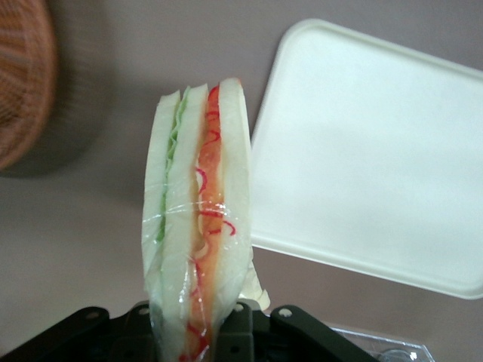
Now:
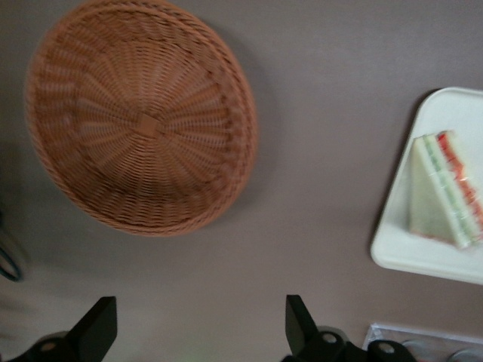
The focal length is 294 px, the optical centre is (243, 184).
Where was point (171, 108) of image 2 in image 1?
out of view
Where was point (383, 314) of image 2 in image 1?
hidden
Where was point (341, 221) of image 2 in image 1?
hidden
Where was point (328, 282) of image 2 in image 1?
hidden
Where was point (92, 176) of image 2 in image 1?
out of view
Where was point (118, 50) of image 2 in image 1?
out of view
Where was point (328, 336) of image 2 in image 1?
on the gripper
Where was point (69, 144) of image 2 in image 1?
out of view
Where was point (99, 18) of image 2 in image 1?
out of view
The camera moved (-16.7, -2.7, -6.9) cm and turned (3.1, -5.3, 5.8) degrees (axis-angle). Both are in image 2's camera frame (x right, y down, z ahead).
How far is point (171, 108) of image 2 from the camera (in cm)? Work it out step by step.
Same point in image 1: out of view, so can't triangulate
Estimated depth ≈ 39.2 cm
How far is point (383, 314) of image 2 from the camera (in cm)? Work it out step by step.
Same point in image 1: hidden, so can't triangulate
Estimated depth ≈ 48.8 cm
